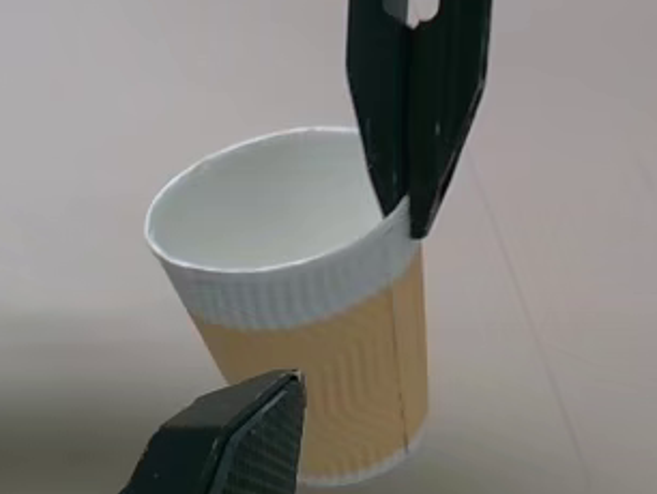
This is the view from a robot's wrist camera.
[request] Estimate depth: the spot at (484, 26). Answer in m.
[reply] about 0.190 m
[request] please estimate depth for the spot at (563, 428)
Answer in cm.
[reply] about 45.8 cm
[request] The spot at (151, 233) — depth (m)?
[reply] about 0.232 m
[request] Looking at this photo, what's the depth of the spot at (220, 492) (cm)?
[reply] about 7.3 cm
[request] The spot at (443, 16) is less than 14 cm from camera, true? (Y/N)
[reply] N
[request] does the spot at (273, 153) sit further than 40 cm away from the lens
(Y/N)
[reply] N
